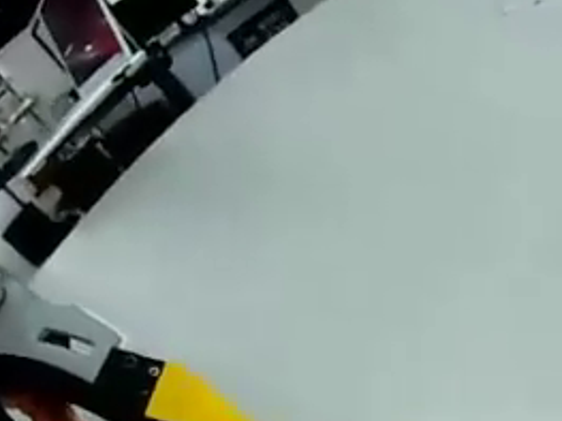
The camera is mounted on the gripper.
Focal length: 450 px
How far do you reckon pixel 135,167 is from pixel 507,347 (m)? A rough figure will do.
Somewhere around 0.54 m.
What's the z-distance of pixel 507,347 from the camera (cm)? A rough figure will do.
That's 14 cm.
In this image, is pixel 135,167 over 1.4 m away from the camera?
No
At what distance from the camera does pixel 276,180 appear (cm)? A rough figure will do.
Roughly 32 cm from the viewpoint.
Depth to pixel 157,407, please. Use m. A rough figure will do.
Estimated at 0.13 m.
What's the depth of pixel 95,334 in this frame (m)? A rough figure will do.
Depth: 0.14 m.
